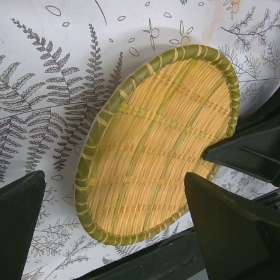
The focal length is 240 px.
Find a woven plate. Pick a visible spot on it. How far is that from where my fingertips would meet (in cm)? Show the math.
Where the fingertips would meet: pixel (114, 177), depth: about 14.9 cm
Woven plate: pixel (160, 143), depth: about 20.3 cm
Forward = object depth - fingertip depth = 20.3 - 14.9 = 5.4 cm
Right of the fingertips: about 3.9 cm
Down from the fingertips: about -2.2 cm
Total distance = sqrt(forward^2 + right^2 + down^2) = sqrt(5.4^2 + 3.9^2 + (-2.2)^2) = 7.0 cm
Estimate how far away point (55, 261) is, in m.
0.217
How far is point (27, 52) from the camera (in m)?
0.130
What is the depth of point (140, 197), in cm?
21.5
